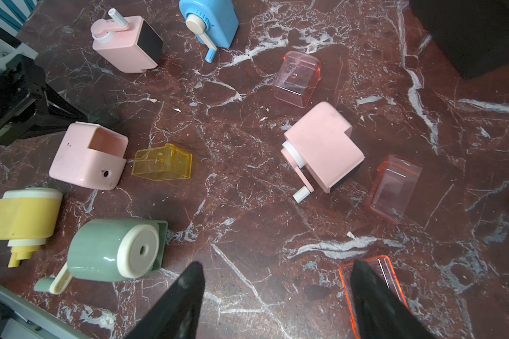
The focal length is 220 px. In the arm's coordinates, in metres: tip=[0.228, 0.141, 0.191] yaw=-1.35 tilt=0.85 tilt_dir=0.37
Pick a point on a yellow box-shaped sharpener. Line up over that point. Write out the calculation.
Yellow box-shaped sharpener: pixel (16, 215)
Spot straight below the gripper: (302, 251)
Offset right in the image: about -0.372 m
Offset up in the image: about 0.035 m
Image right, in the arm's axes = (cos(yaw), sin(yaw)) = (cos(-1.35), sin(-1.35)) = (0.219, -0.976)
Image up, in the arm's axes = (-sin(yaw), cos(yaw)) = (0.976, 0.219)
Move = offset right * image right + offset up * image up = -0.372 * (0.219, -0.976) + 0.035 * (0.976, 0.219) = (-0.047, 0.371) m
New position = tip + move = (0.228, 0.141) + (-0.047, 0.371) = (0.181, 0.512) m
Length of the move = sqrt((-0.047)^2 + 0.371^2) = 0.374 m
Already lined up (within 0.02 m)? 0.374 >= 0.02, so no
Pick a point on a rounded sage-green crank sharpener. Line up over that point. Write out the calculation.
Rounded sage-green crank sharpener: pixel (112, 252)
Spot straight below the gripper: (302, 251)
Offset right in the image: about -0.179 m
Offset up in the image: about -0.001 m
Image right, in the arm's axes = (cos(yaw), sin(yaw)) = (cos(-1.35), sin(-1.35)) = (0.219, -0.976)
Image up, in the arm's axes = (-sin(yaw), cos(yaw)) = (0.976, 0.219)
Move = offset right * image right + offset up * image up = -0.179 * (0.219, -0.976) + (-0.001) * (0.976, 0.219) = (-0.040, 0.174) m
New position = tip + move = (0.228, 0.141) + (-0.040, 0.174) = (0.188, 0.315) m
Length of the move = sqrt((-0.040)^2 + 0.174^2) = 0.179 m
Already lined up (within 0.02 m)? 0.179 >= 0.02, so no
